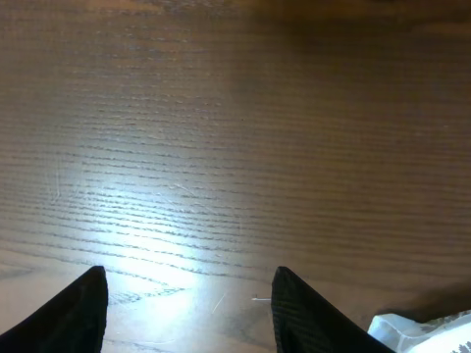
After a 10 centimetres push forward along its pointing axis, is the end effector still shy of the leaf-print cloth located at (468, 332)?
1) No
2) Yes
1

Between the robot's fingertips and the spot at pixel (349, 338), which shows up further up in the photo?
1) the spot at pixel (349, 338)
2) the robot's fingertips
2

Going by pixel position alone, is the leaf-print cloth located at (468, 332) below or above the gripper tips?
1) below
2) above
1

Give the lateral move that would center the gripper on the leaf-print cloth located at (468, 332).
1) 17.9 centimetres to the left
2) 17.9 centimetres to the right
2

